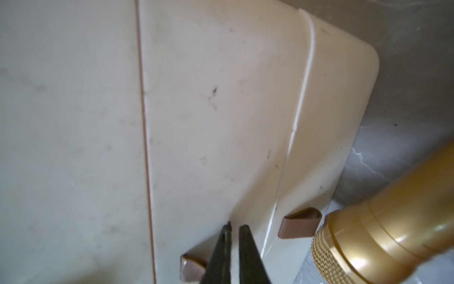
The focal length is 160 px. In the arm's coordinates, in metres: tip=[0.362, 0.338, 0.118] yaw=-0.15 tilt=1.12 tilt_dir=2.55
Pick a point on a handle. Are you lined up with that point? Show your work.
Handle: pixel (193, 267)
Where the gripper would land if it went straight down: (231, 233)
Error right in the picture ≈ 0.001 m
Error up in the picture ≈ -0.010 m
Picture right, in the arm's axes = (cos(yaw), sin(yaw)) = (cos(-0.15), sin(-0.15)) = (0.989, -0.149)
Picture up, in the arm's axes = (-sin(yaw), cos(yaw)) = (0.149, 0.989)
Move = error right × picture right + error up × picture up = 0.001 × (0.989, -0.149) + (-0.010) × (0.149, 0.989) = (-0.001, -0.010) m
Target = tip + move = (0.362, 0.338) + (-0.001, -0.010) = (0.361, 0.328) m
Distance to move = √((-0.001)² + (-0.010)²) = 0.010 m
Lined up (within 0.02 m)? 0.010 < 0.02, so yes
